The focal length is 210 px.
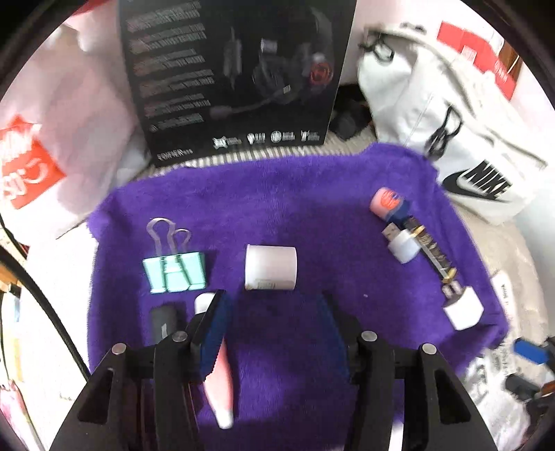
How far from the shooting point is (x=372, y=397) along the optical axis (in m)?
0.046

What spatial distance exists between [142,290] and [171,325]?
1.64 inches

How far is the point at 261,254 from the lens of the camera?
0.131 m

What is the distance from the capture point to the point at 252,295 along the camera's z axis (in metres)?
0.145

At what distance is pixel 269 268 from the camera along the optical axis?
0.421ft

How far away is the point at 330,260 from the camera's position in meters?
0.163

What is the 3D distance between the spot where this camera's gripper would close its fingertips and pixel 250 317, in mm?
24

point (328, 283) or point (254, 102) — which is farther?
point (254, 102)

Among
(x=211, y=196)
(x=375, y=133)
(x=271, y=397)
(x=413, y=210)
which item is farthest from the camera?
(x=375, y=133)

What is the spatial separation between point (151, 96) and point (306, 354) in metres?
0.248

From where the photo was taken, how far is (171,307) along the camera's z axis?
128mm

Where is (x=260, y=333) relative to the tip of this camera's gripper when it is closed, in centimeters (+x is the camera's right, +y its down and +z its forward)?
(-0.9, 2.7, 0.1)

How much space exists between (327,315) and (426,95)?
0.232m

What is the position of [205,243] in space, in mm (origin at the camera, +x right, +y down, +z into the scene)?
(-55, 2, 163)

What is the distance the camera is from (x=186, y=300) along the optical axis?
0.456 feet

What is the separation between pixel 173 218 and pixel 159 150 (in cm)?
9.3

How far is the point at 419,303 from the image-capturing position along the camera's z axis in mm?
146

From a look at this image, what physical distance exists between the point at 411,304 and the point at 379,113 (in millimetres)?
235

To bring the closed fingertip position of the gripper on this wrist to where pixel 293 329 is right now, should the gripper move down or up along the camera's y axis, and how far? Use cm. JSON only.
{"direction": "down", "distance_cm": 2.5}

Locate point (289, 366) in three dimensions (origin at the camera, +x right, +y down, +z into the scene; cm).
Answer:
(1.0, 8.2, 12.1)

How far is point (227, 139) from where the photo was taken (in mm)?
209

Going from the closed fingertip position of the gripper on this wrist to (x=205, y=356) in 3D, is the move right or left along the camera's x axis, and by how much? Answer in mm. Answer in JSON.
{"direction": "left", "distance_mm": 26}

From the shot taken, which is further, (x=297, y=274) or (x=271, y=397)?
(x=297, y=274)

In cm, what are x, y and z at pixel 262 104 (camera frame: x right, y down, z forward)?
(-1.1, -13.8, 18.3)

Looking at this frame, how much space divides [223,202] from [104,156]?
0.132 m

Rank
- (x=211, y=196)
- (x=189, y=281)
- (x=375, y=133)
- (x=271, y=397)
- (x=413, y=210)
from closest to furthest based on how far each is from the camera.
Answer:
(x=271, y=397)
(x=189, y=281)
(x=211, y=196)
(x=413, y=210)
(x=375, y=133)

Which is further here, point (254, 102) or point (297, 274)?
point (254, 102)
